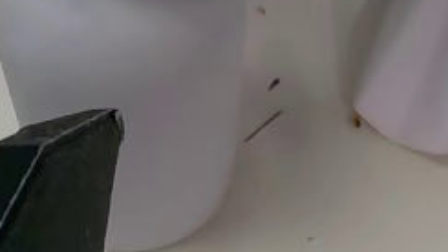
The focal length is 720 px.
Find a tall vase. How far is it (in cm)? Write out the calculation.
Location: (125, 21)
Endpoints: (6, 73), (243, 5)
Size in the image = √((243 − 6)² + (73 − 5)²) = 247 px
True size ≈ 7.4 cm
Depth = focal length × true size ÷ size in the image = 720 × 7.4 ÷ 247 = 21.6 cm
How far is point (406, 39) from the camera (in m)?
0.288
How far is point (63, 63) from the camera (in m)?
0.202
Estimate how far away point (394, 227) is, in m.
0.300
